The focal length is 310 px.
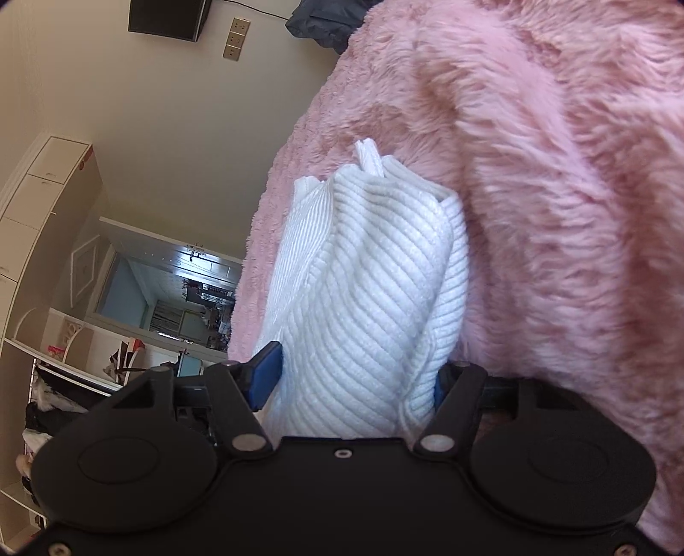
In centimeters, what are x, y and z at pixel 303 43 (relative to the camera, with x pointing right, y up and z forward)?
(-19.3, 113.1, 124.9)

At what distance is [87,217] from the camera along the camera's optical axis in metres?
2.24

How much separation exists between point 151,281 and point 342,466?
473.5 centimetres

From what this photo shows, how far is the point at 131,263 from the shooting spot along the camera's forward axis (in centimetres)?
348.0

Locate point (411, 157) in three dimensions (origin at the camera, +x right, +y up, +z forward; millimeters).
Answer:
(37, 64, 162)

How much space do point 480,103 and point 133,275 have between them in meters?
4.64

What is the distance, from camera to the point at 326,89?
0.64m

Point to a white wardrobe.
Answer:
[46, 239]

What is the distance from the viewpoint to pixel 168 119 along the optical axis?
5.569ft

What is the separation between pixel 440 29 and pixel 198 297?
5039 millimetres

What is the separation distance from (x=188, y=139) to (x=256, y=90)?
0.67 meters

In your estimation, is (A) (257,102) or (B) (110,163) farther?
(B) (110,163)

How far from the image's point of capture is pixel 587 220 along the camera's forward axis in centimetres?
6.5

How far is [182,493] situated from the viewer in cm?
3.9

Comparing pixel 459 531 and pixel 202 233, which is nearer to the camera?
pixel 459 531

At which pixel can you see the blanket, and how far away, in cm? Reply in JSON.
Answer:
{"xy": [555, 213], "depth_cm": 7.4}

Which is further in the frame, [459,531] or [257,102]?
[257,102]

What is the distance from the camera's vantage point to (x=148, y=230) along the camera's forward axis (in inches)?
104.63

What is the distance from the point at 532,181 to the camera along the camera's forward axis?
82 millimetres
